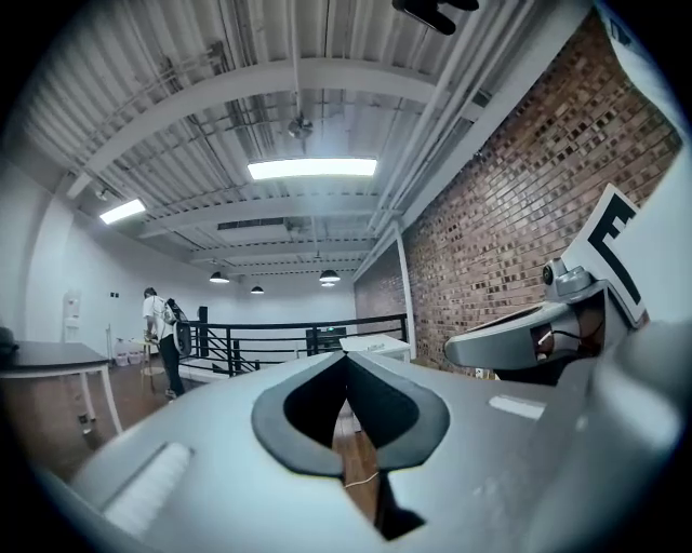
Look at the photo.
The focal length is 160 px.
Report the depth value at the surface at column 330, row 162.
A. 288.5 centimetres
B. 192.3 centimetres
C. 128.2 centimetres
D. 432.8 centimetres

C

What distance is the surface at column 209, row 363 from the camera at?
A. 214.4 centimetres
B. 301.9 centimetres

B

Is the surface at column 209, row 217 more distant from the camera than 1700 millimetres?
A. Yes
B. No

A

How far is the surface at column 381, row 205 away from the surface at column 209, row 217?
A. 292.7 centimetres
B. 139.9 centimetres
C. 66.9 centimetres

A

